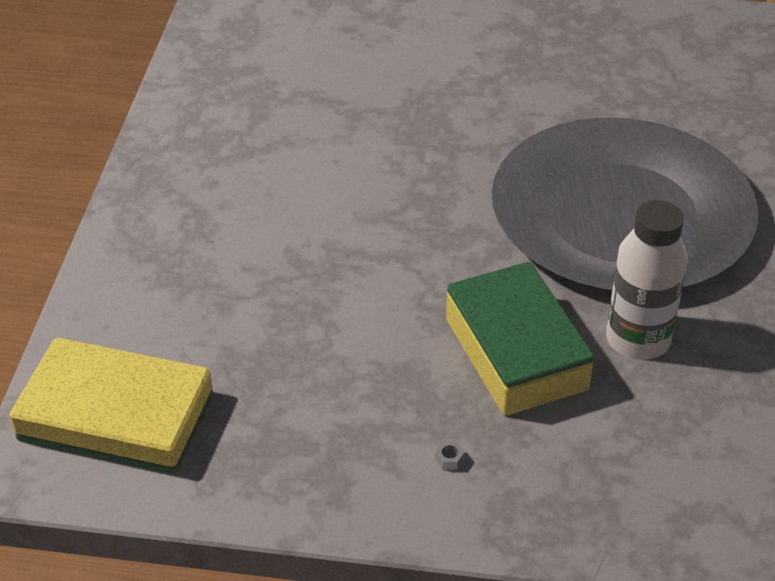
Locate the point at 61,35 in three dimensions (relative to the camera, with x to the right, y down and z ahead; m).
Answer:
(-0.554, -0.434, 2.447)

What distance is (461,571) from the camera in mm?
858

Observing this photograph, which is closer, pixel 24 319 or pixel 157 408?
pixel 157 408

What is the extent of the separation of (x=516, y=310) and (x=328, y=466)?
166mm

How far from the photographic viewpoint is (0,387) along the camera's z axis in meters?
1.880

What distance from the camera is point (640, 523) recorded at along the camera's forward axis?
0.883 m

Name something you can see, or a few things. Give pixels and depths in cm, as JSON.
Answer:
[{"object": "bottle", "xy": [648, 282], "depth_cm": 92.9}]

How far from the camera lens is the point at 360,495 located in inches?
35.34

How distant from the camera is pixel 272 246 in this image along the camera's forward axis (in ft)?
3.478

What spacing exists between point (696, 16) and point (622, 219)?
0.953 ft

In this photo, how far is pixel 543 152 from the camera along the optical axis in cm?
111.7

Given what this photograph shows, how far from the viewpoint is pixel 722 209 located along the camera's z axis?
3.521 ft

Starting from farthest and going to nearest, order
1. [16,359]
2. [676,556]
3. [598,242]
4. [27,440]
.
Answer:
[16,359] → [598,242] → [27,440] → [676,556]

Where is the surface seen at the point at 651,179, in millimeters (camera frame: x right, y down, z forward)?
(203, -85, 1108)

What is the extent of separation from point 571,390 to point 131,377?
288 millimetres

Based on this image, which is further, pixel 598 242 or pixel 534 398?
pixel 598 242

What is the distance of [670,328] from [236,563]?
32.8 cm

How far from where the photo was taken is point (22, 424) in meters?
0.914
